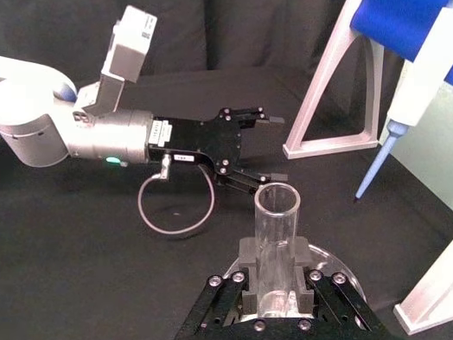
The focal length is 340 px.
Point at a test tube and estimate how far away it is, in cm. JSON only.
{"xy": [277, 200], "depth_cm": 14.2}
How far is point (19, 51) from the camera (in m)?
0.651
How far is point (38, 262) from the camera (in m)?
0.357
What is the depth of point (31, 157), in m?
0.344
